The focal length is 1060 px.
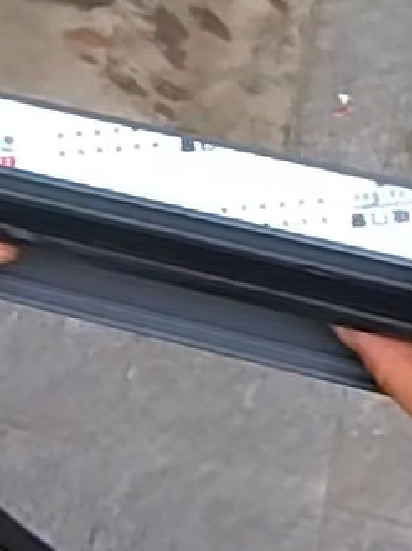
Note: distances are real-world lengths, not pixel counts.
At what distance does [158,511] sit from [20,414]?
22.8 cm

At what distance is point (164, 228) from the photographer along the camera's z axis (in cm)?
35.6

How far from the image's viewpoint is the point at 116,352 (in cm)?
149.3

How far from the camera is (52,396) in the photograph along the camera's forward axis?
4.888ft

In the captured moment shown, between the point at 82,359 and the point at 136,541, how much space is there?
0.830ft

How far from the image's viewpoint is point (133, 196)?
34.7cm

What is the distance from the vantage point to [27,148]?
35.0 centimetres

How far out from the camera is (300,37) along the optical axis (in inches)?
65.74

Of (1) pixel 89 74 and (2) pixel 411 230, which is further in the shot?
(1) pixel 89 74

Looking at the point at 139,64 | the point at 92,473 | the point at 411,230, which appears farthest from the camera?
the point at 139,64

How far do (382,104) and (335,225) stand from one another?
1.355 m

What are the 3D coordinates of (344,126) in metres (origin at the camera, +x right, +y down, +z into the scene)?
(0.212, -0.231, 1.657)

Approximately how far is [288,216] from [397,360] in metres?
0.066

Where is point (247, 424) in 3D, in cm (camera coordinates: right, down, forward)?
(5.3, 19.9, 147.0)

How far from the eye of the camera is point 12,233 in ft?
1.196

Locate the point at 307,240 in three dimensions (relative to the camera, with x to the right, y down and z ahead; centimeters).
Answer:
(3.2, -1.2, 34.7)

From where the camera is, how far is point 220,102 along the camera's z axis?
5.273 ft

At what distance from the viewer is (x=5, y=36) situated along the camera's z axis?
5.312ft

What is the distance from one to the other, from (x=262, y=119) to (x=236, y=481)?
1.736 ft

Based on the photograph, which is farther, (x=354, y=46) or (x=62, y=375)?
(x=354, y=46)

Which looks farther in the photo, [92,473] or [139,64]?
[139,64]

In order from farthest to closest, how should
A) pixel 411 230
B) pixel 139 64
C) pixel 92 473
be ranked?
pixel 139 64 → pixel 92 473 → pixel 411 230

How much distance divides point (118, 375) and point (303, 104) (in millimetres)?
528
